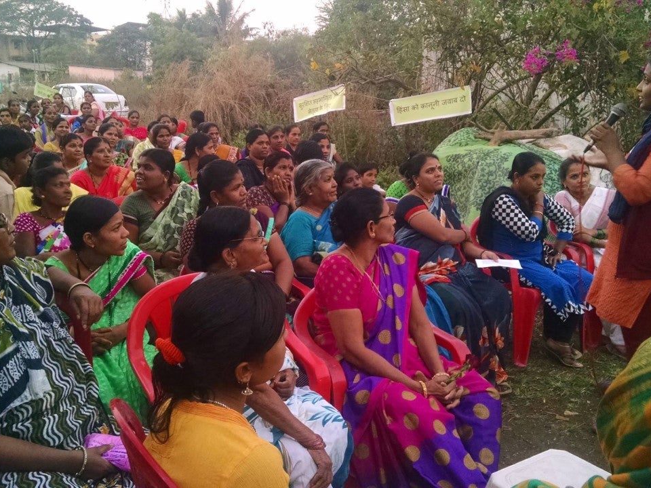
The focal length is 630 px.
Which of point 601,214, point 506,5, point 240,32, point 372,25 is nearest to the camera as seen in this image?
point 601,214

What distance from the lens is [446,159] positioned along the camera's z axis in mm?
6924

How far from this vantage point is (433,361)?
2.94 meters

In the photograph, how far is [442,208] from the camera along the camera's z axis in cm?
422

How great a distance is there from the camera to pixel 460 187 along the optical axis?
22.1 ft

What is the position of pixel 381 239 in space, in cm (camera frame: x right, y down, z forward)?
(26, -2, 292)

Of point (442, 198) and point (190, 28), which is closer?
point (442, 198)

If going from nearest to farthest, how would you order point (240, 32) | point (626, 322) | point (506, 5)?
1. point (626, 322)
2. point (506, 5)
3. point (240, 32)

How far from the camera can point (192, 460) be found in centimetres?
151

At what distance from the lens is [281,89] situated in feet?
44.9

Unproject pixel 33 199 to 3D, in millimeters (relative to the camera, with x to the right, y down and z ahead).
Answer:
(-1849, -282, 3877)

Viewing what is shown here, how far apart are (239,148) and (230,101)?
204cm

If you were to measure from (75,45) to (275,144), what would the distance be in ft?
131

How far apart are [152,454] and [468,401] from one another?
1533mm

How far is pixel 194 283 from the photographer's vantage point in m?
1.65

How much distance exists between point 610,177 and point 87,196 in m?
5.83

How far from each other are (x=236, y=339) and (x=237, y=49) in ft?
44.8

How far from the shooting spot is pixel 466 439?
105 inches

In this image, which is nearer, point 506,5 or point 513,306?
point 513,306

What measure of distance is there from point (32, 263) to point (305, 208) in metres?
1.93

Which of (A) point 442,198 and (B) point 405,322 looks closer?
(B) point 405,322

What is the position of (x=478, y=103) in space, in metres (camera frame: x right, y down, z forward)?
(1.95, -1.80, 8.11)

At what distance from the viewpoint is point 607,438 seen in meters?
1.26
